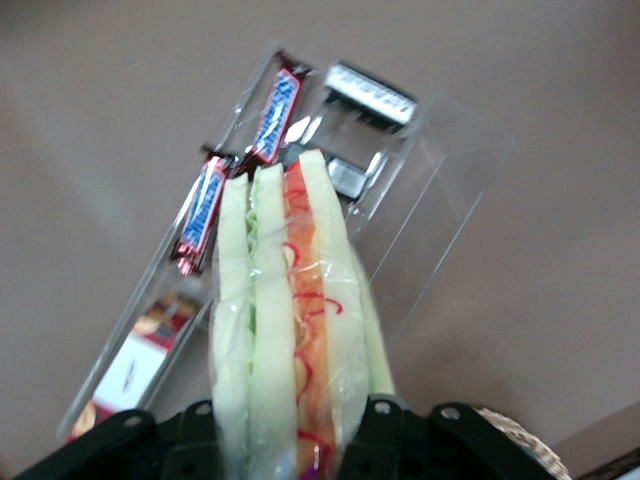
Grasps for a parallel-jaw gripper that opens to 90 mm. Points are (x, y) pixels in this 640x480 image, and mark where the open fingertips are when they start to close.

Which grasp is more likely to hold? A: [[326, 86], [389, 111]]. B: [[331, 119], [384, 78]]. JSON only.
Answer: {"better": "B", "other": "too_narrow"}

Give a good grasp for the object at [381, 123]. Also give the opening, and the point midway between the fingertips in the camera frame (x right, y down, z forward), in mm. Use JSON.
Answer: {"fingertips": [[319, 78], [412, 119]], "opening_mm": 89, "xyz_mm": [37, -125, 339]}

